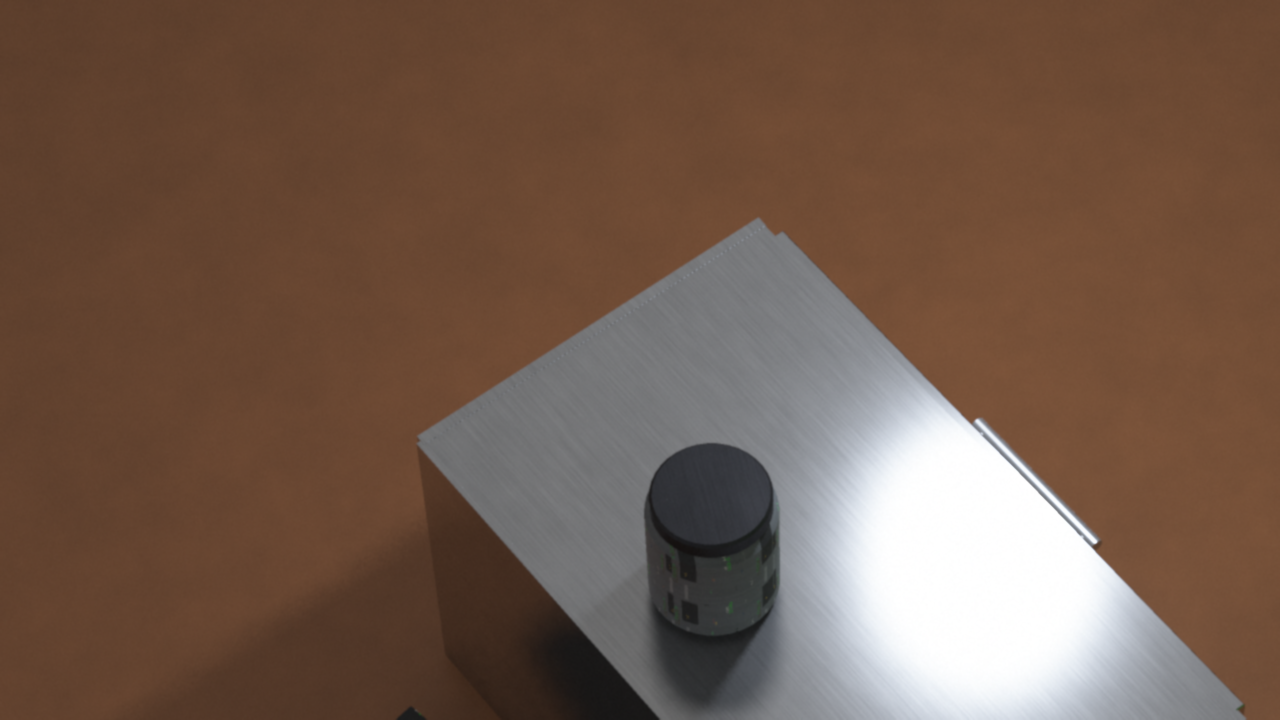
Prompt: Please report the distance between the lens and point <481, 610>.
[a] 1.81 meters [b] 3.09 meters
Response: [b] 3.09 meters

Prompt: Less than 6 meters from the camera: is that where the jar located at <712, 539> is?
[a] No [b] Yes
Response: [b] Yes

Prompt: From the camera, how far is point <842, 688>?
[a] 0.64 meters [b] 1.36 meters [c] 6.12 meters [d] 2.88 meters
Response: [d] 2.88 meters

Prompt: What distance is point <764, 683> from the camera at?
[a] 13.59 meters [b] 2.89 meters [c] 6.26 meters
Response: [b] 2.89 meters

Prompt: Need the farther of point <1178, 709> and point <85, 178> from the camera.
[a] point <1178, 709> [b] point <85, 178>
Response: [b] point <85, 178>

